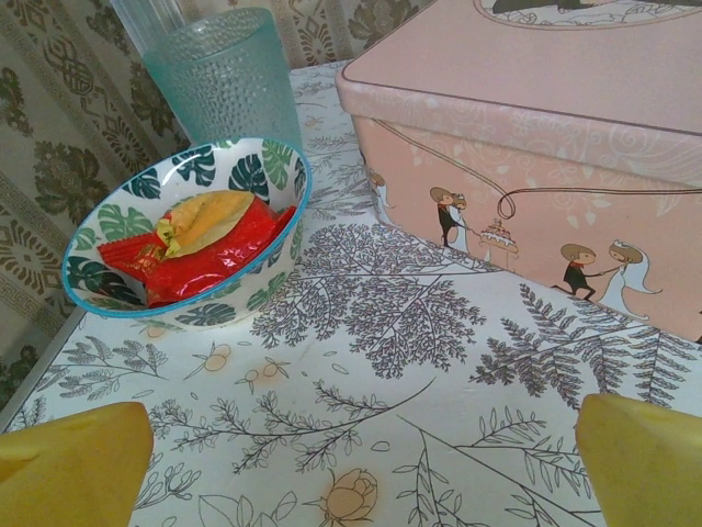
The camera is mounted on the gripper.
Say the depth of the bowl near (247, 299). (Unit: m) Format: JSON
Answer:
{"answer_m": 0.185}
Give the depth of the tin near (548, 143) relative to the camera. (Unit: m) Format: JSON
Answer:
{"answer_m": 0.140}
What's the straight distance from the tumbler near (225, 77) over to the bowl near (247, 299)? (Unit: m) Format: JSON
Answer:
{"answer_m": 0.122}
